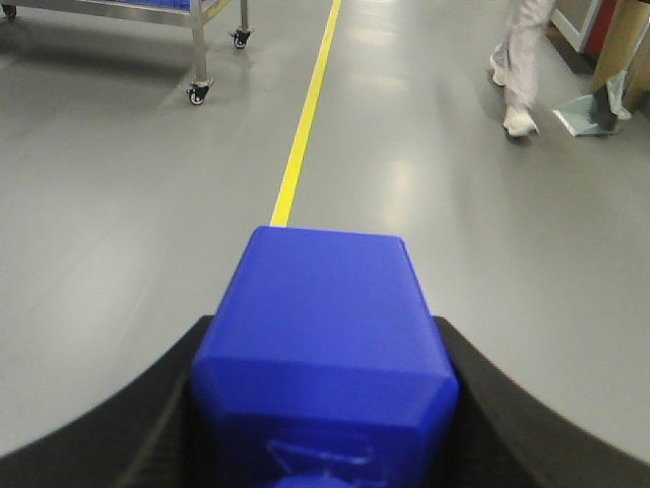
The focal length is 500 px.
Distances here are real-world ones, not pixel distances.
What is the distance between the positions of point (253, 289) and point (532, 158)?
7.511 ft

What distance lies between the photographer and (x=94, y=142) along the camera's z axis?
1.979 meters

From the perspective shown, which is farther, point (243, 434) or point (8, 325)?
point (8, 325)

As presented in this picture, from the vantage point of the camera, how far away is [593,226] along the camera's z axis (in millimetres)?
1840

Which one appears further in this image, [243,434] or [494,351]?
[494,351]

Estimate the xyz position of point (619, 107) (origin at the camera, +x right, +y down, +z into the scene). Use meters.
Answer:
(1.358, -0.549, 2.340)

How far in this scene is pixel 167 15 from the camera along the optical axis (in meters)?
2.081

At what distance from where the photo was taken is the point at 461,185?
1975mm

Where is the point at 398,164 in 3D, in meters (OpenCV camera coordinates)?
(0.302, -0.254, 2.053)

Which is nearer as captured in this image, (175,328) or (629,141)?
(175,328)

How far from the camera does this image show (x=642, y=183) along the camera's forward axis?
2.100 meters

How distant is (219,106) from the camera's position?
7.573 feet

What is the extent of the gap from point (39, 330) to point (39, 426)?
0.901 feet

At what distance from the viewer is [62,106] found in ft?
7.169

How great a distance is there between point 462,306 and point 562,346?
28.0 centimetres

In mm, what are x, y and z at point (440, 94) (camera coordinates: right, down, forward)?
(600, -687, 2620)

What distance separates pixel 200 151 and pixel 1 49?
142.5 cm

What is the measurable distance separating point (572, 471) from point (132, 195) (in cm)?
182.4

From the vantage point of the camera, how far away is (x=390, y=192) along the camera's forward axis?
1.897 m

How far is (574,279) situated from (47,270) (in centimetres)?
159.6

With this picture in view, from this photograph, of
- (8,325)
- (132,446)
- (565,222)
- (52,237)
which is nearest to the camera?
(132,446)

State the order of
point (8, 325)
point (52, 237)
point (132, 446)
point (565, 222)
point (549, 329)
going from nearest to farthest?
point (132, 446)
point (8, 325)
point (549, 329)
point (52, 237)
point (565, 222)

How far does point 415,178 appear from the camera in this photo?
1.985 metres
